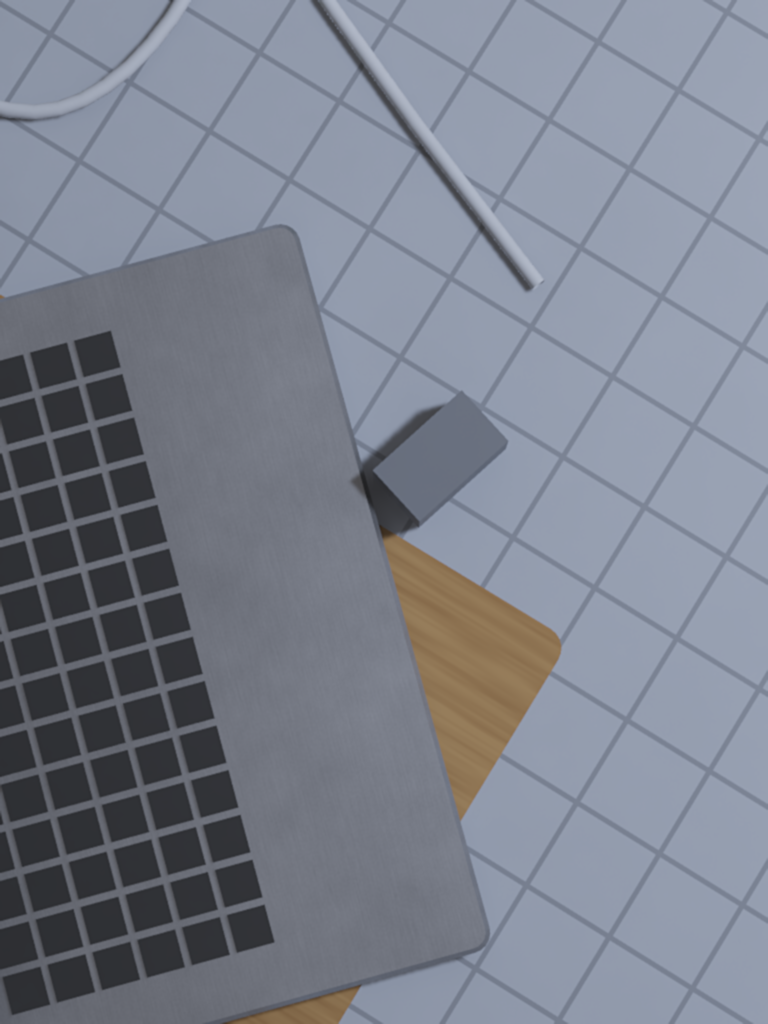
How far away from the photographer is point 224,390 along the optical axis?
120.8 cm

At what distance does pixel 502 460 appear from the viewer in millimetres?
1217

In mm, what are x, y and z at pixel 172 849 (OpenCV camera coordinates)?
(-87, 139, 1186)

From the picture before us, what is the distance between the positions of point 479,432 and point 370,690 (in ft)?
0.38

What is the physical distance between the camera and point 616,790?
120.2 centimetres

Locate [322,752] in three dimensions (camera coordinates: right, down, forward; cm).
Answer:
(-2.5, 9.9, 119.2)

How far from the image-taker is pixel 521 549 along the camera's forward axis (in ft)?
3.98

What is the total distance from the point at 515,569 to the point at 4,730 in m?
0.22

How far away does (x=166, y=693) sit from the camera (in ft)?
3.92

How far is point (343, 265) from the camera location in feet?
4.02

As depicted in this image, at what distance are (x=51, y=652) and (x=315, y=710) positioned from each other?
0.11 metres

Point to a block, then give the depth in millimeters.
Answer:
(440, 458), 1190 millimeters

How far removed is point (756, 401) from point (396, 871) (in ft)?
0.82

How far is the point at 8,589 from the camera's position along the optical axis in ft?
3.93

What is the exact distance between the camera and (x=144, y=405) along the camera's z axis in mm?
1207
